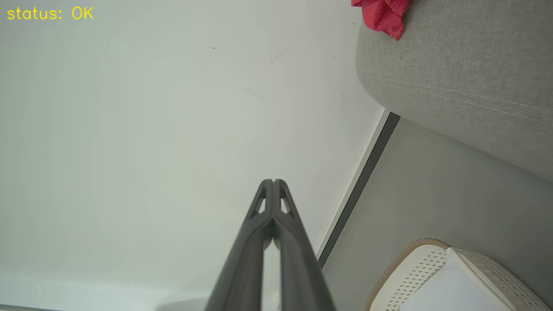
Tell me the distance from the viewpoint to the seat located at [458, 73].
0.176m

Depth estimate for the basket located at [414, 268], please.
0.432m

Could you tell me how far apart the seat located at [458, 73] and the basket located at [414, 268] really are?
0.408m

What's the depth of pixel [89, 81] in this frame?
0.536m

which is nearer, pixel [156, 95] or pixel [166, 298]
pixel [156, 95]

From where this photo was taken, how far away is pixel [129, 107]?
0.581m

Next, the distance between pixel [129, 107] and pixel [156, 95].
0.086m

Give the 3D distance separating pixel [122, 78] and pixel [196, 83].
0.192m

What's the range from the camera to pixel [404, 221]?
0.606m

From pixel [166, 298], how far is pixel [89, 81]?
0.968m

